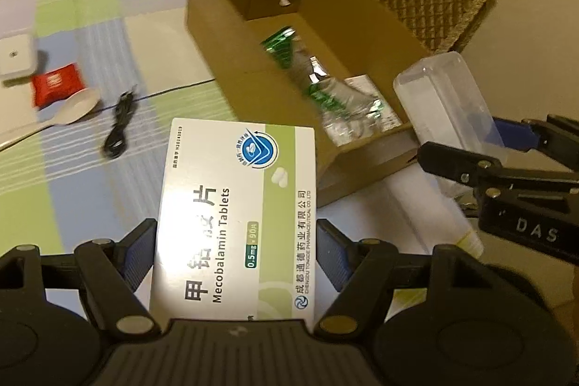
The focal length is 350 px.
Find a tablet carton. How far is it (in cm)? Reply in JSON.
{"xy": [237, 217], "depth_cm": 14.5}
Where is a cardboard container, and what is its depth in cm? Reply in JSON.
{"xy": [225, 31], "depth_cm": 37.8}
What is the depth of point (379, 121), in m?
0.416
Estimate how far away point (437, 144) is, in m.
0.174
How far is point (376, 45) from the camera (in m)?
0.447
